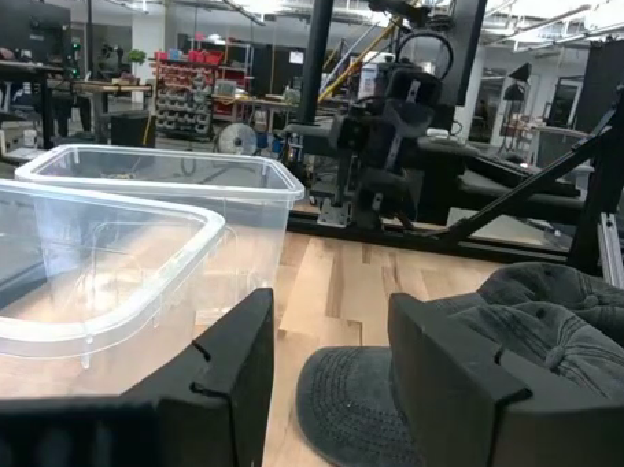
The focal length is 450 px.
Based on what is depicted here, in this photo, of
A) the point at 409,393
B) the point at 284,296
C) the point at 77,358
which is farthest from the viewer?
the point at 284,296

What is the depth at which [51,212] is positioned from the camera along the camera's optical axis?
14.70 inches

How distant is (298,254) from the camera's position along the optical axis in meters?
0.679

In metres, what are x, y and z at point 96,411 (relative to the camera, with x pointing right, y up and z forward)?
(-0.017, -0.014, 0.035)

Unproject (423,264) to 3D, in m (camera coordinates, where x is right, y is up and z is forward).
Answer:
(0.170, -0.048, 0.689)

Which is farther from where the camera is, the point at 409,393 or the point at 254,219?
the point at 254,219

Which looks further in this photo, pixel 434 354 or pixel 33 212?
pixel 33 212

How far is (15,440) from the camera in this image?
35 mm

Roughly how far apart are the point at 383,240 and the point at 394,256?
0.182ft

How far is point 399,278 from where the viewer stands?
2.079ft

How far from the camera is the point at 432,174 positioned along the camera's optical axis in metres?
1.028

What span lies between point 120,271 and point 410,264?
437mm

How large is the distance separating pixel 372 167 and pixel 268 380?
51.9 cm

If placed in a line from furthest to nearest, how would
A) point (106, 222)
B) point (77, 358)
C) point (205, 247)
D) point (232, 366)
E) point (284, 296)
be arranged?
point (284, 296) > point (106, 222) > point (205, 247) > point (77, 358) > point (232, 366)

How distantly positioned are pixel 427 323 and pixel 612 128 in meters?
0.759

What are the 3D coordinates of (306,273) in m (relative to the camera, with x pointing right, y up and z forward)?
(-0.008, -0.055, 0.615)

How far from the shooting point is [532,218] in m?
0.799

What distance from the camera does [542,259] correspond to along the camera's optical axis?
29.48 inches

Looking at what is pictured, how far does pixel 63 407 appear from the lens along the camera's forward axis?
0.115 feet

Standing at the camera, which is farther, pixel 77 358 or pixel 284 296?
pixel 284 296

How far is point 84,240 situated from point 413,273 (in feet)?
1.463

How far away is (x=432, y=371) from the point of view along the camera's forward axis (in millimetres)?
82

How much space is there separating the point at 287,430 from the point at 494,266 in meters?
0.499
